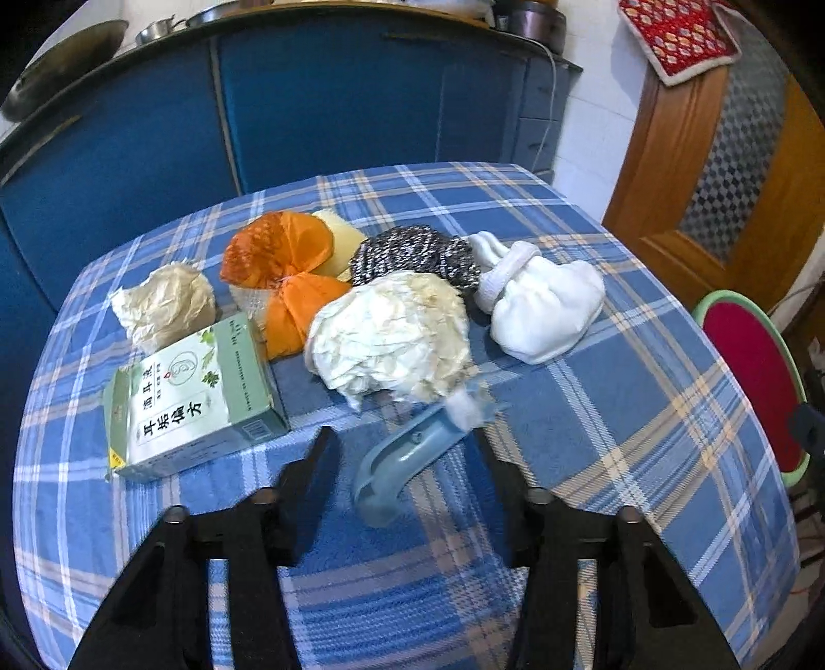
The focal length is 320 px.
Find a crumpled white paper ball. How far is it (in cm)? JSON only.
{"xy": [392, 335], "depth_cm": 10.6}
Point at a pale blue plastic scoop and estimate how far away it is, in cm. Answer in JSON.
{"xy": [407, 458], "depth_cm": 12.0}
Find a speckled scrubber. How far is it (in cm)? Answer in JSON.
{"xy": [412, 252], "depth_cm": 14.2}
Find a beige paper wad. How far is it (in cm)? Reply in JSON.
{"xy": [165, 304], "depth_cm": 11.6}
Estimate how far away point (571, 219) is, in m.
0.251
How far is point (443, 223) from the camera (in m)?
0.231
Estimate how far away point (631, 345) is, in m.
0.160
